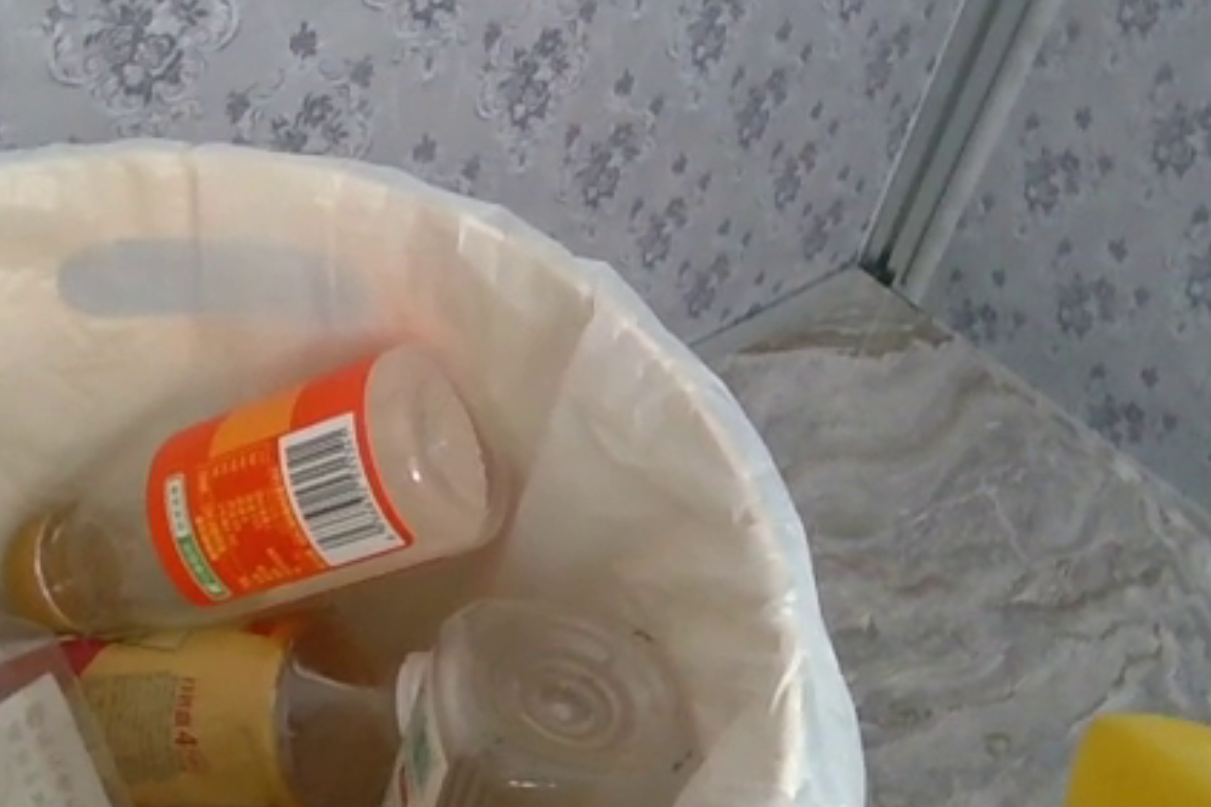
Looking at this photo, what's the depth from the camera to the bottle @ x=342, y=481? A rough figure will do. 11 inches.
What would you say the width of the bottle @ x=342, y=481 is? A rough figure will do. 2 inches.
